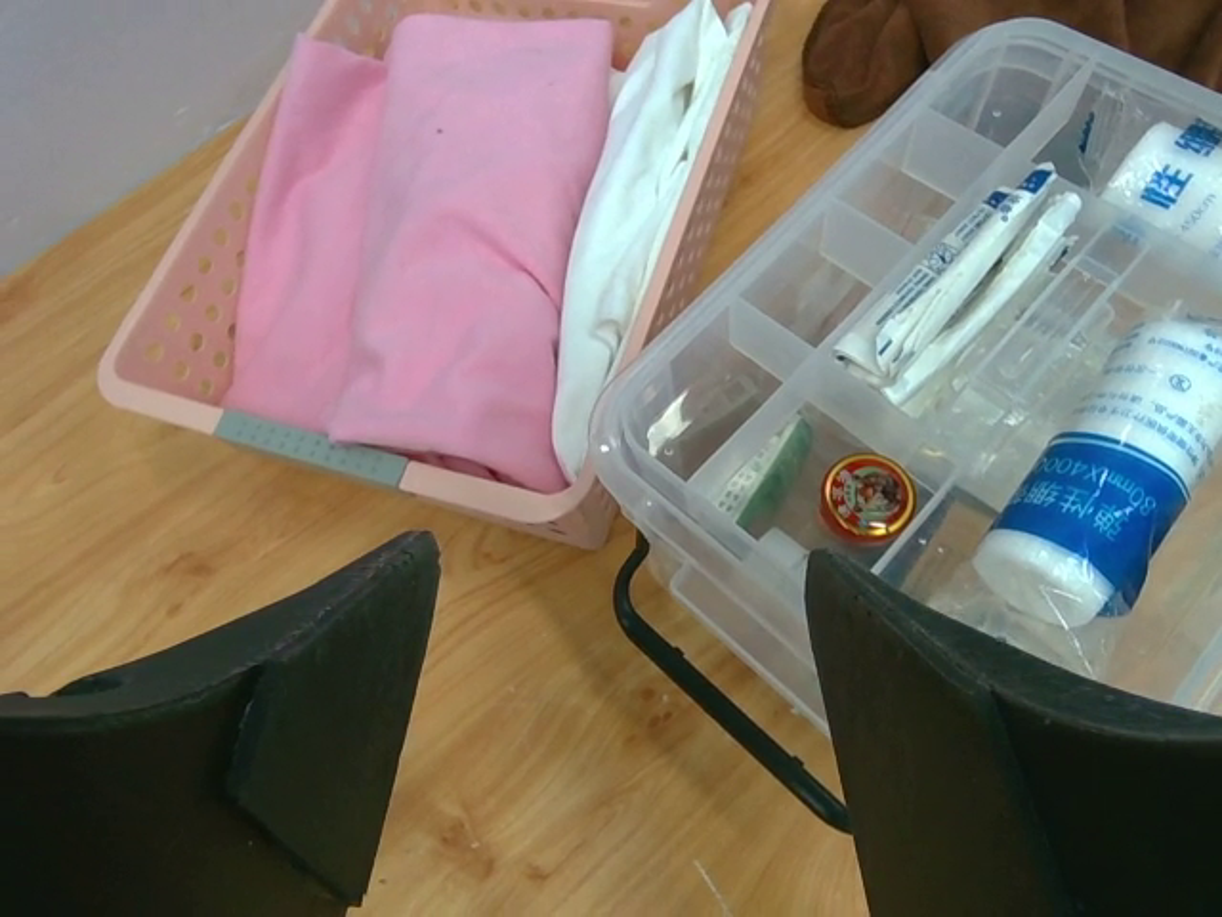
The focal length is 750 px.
If I'm looking through this camera, how far away is the pink slatted basket at (167, 363)? 315 mm
Give me the range from the camera to the dark handle at (669, 658). 287 mm
Set the gripper width for the small red tin at (867, 505): how wide is it? 24 mm
distance the small red tin at (867, 505) and the pink slatted basket at (167, 363) 290 mm
